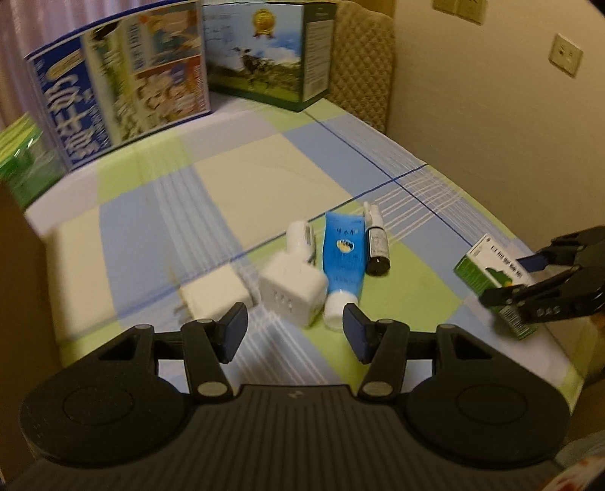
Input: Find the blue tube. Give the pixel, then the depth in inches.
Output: (342, 261), 10.4 inches
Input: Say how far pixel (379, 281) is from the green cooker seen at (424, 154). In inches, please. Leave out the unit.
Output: Not in view.
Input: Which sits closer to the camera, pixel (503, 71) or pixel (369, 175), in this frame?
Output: pixel (369, 175)
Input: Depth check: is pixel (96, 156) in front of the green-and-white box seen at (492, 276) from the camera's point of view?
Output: No.
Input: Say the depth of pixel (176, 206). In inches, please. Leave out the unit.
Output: 12.3
